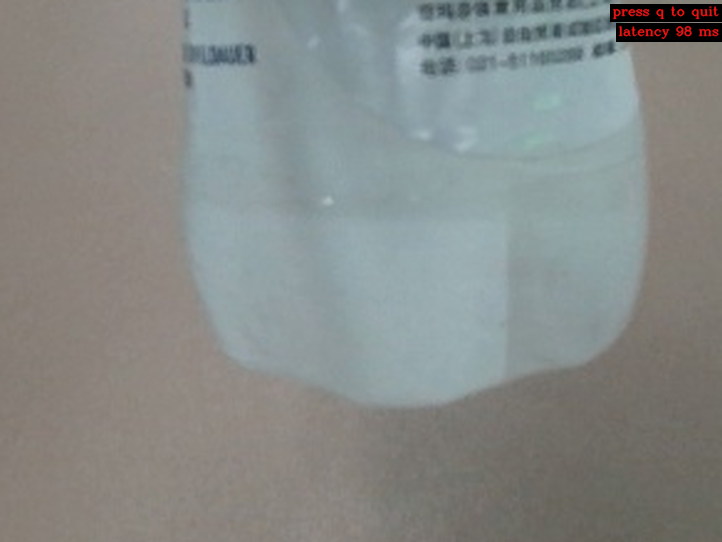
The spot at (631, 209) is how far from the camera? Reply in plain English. It's 11.5 cm away.
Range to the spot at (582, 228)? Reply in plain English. About 11.3 cm.
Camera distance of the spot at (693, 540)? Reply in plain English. Around 24.1 cm.
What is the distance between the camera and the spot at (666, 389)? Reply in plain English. 28.1 cm.
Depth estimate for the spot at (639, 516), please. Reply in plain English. 24.8 cm, roughly.
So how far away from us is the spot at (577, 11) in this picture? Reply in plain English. Depth: 10.4 cm.
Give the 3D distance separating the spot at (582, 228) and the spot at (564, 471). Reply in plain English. Looks like 15.9 cm.
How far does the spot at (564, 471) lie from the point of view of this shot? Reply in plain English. Maybe 25.9 cm.
